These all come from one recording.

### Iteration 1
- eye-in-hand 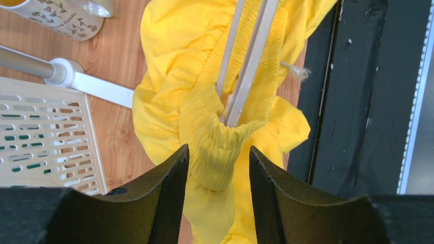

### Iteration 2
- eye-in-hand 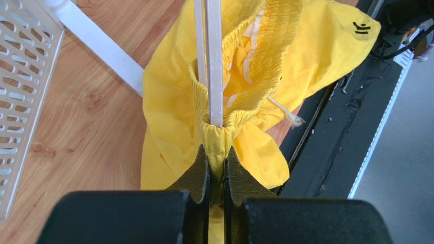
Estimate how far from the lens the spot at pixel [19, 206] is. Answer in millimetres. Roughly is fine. 270 millimeters
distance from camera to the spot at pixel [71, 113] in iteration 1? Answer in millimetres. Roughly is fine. 347 millimeters
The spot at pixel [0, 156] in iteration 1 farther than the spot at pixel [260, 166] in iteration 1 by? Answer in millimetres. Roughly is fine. 129 millimeters
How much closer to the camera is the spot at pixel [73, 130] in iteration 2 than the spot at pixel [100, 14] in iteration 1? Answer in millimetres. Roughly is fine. 55 millimeters
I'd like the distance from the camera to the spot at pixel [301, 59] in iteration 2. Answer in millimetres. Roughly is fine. 372 millimeters
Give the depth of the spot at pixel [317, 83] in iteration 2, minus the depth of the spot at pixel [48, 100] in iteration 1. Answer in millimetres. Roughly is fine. 62 millimeters
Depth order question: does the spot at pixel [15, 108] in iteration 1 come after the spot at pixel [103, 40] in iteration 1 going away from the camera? no
